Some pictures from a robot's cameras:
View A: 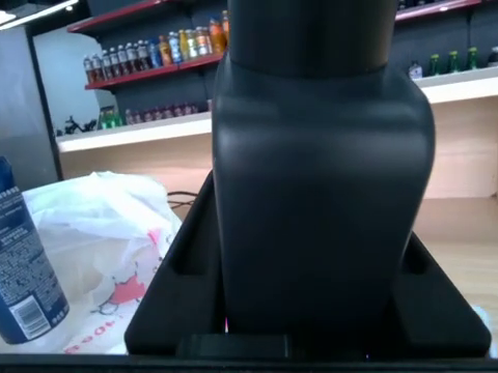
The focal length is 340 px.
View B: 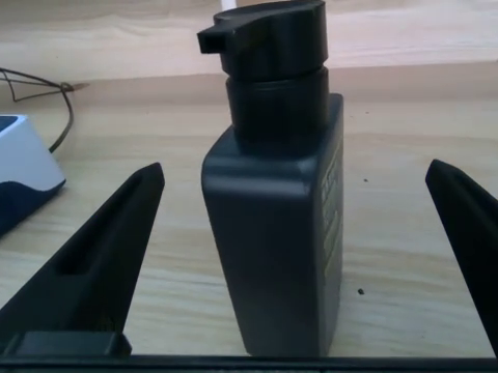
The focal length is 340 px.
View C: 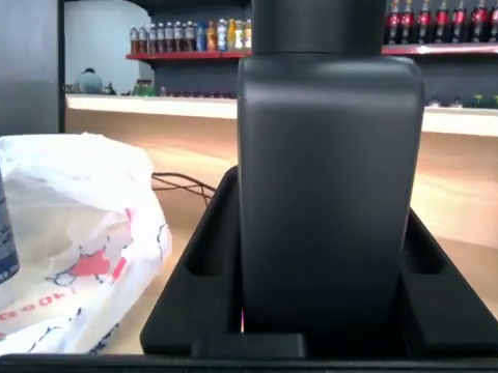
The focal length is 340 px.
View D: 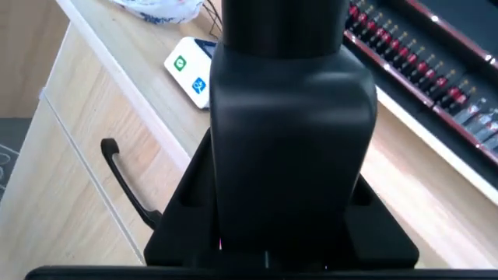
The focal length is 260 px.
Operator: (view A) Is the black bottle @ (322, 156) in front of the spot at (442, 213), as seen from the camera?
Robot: Yes.
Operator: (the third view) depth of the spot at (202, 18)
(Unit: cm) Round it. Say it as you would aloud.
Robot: Two hundred fourteen centimetres.
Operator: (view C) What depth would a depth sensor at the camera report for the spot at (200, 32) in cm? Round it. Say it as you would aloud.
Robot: Two hundred eight centimetres.
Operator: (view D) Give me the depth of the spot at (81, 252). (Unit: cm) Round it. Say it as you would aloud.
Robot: Thirty-nine centimetres.
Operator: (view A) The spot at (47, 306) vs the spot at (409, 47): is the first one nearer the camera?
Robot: Yes.
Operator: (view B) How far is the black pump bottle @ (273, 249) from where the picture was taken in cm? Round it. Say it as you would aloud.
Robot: Ten centimetres.
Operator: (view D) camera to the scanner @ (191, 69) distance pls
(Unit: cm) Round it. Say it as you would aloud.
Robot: Thirty-three centimetres.
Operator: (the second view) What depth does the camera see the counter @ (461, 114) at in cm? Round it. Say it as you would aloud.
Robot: Thirty centimetres.
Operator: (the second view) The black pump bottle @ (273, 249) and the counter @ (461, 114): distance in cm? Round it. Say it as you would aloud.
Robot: Twenty-nine centimetres.
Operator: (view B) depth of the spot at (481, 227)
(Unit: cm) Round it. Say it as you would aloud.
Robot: Eight centimetres.
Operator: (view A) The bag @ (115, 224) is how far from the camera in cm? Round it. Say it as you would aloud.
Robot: Forty-two centimetres.
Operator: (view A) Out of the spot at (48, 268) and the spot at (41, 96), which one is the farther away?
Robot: The spot at (41, 96).
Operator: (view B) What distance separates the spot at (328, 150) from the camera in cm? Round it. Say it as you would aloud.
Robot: Nine centimetres.
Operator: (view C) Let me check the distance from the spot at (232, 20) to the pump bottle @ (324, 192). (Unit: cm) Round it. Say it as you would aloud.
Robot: Two hundred eighteen centimetres.
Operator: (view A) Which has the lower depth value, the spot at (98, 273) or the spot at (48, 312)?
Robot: The spot at (48, 312).
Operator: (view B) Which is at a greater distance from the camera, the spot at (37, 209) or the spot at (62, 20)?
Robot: The spot at (62, 20).
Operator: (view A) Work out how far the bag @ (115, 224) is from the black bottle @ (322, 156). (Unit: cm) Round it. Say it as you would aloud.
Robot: Forty-one centimetres.
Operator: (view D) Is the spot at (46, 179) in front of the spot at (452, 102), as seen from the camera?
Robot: Yes.
